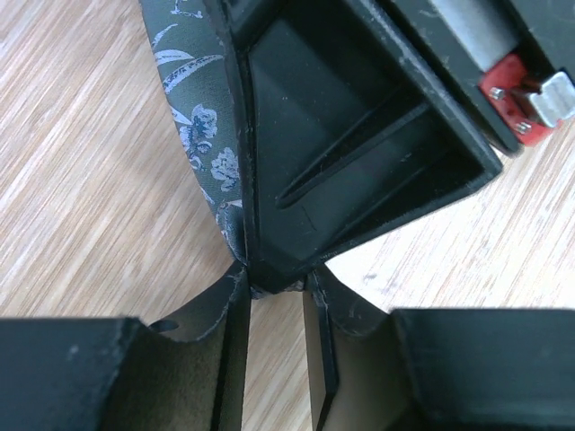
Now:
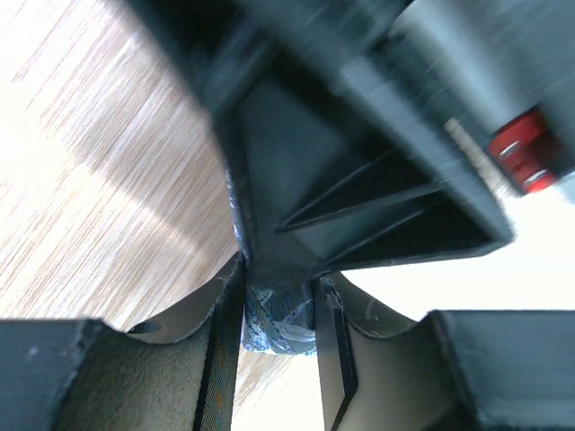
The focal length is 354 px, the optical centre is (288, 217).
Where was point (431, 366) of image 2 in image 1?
on the gripper
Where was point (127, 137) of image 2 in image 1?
[92, 82]
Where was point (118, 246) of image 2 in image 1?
[83, 179]
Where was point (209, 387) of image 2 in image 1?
on the gripper
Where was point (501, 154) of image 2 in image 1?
moved
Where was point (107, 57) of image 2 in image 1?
[75, 16]
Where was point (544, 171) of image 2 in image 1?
moved
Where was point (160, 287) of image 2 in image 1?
[122, 217]
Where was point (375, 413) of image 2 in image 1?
on the gripper
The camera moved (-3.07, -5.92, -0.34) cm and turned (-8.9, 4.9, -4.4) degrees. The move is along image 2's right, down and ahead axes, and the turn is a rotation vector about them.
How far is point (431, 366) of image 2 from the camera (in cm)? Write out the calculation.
In image 1: it moves with the camera, so can't triangulate
Depth by eye ~ 3.7 cm
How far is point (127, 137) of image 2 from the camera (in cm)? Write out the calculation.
In image 1: (92, 82)
Lens distortion: small
With the camera's turn undone = (92, 82) rotated by (8.9, -4.9, 4.4) degrees = (47, -14)
Parallax in y = -14 - 137 = -151 px
Pixels from centre = -14 - 217 = -231 px
Depth = (focal length * move down - pixels from centre * move ahead) / parallax = (354 * (-5.92) - (-231) * (-0.34)) / (-151) = (-2095.68 - 78.54) / (-151) = -2174.22 / (-151) = 14.4 cm
